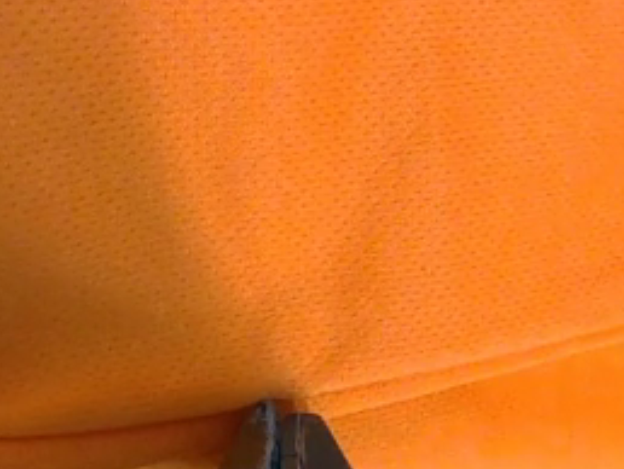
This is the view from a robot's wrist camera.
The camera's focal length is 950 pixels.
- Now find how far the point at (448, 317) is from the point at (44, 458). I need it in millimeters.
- Approx. 67 mm
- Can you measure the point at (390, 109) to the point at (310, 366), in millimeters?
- Approx. 41 mm
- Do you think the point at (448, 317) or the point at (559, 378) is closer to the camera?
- The point at (448, 317)
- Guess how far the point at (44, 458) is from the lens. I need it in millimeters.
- Approx. 135 mm
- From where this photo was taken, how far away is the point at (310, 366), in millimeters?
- Approx. 147 mm
